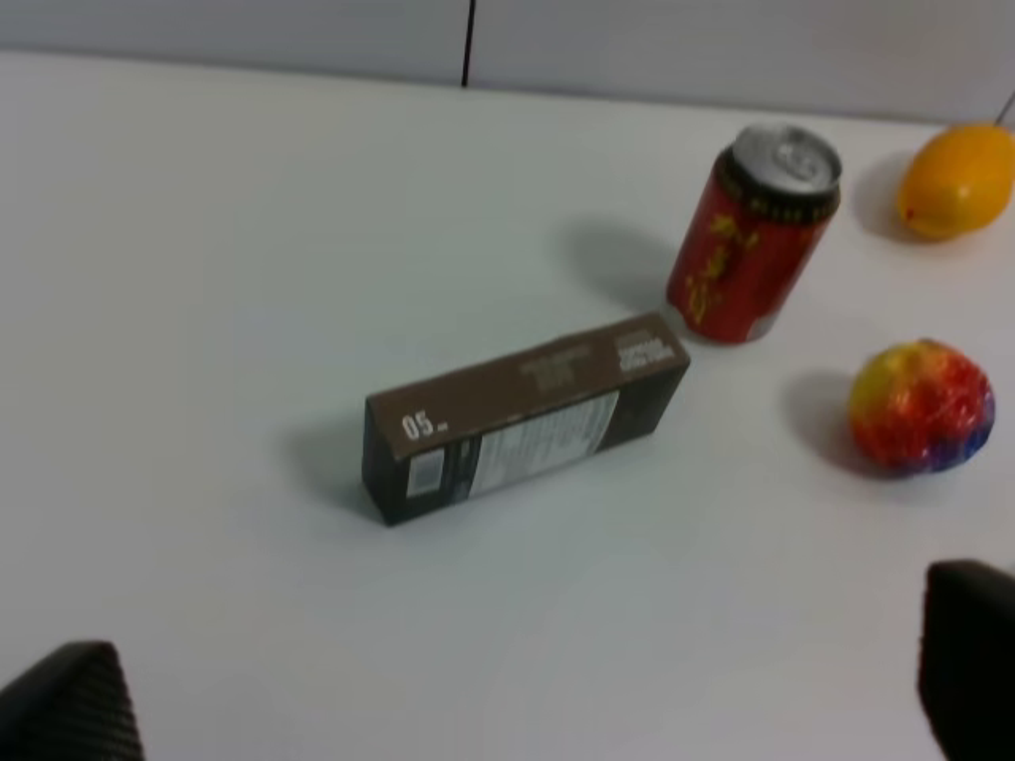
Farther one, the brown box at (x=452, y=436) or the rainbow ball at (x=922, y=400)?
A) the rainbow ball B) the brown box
A
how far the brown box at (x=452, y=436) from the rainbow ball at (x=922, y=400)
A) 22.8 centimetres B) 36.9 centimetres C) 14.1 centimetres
A
